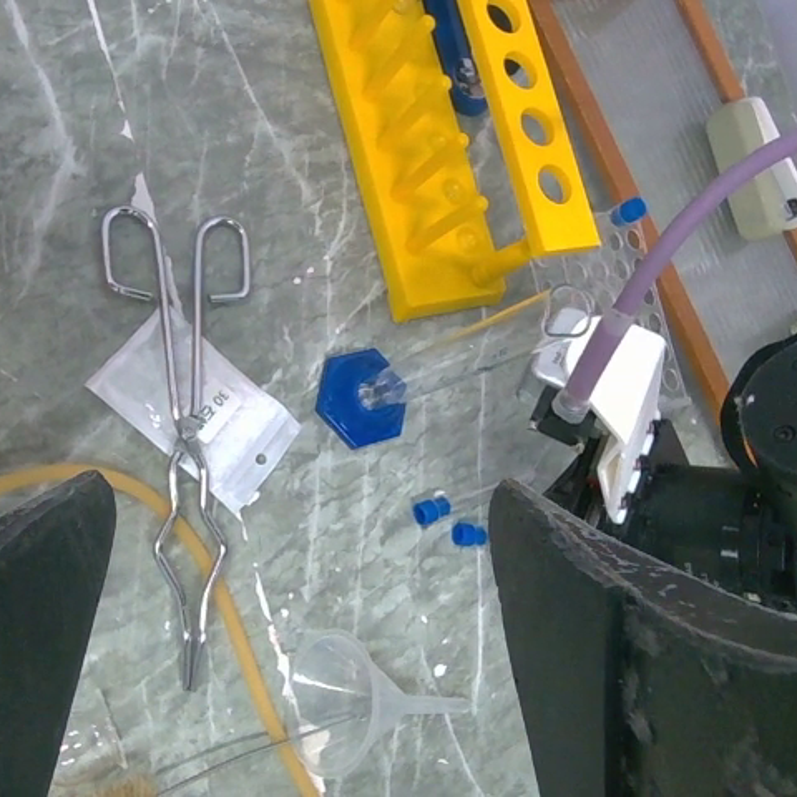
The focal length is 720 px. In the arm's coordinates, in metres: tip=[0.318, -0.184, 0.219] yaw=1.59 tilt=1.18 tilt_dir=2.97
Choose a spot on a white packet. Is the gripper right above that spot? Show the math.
White packet: pixel (249, 440)
Where the gripper would land: (129, 538)
Offset right in the image ≈ 0.055 m
Offset up in the image ≈ 0.051 m
Image right, in the arm's axes = (cos(yaw), sin(yaw)) = (cos(1.59), sin(1.59)) = (-0.019, 1.000)
Image up, in the arm's axes = (-sin(yaw), cos(yaw)) = (-1.000, -0.019)
Move = offset right · image right + offset up · image up = 0.055 · (-0.019, 1.000) + 0.051 · (-1.000, -0.019) = (-0.052, 0.054) m
Target = tip + move = (0.318, -0.184) + (-0.052, 0.054) = (0.266, -0.130) m
Distance to move = √((-0.052)² + 0.054²) = 0.075 m
Lined up (within 0.02 m)? 0.075 ≥ 0.02, so no
